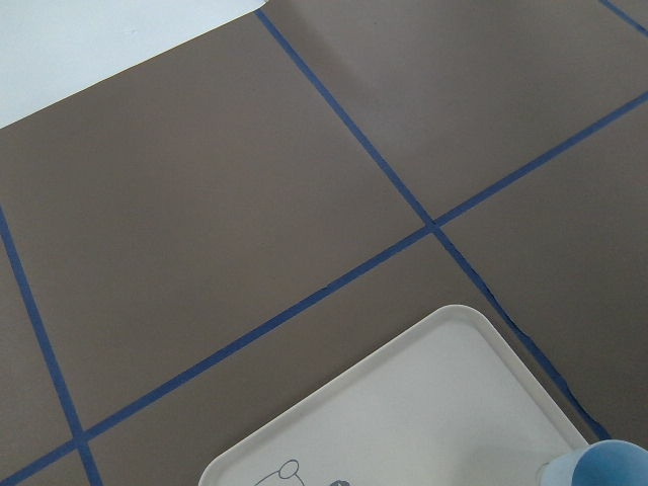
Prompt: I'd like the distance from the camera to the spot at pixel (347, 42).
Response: 616 mm

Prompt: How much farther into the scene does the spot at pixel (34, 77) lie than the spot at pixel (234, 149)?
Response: 198 mm

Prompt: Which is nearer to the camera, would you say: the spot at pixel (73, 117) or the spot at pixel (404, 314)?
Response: The spot at pixel (404, 314)

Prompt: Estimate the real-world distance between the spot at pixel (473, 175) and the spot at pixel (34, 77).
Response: 698 mm

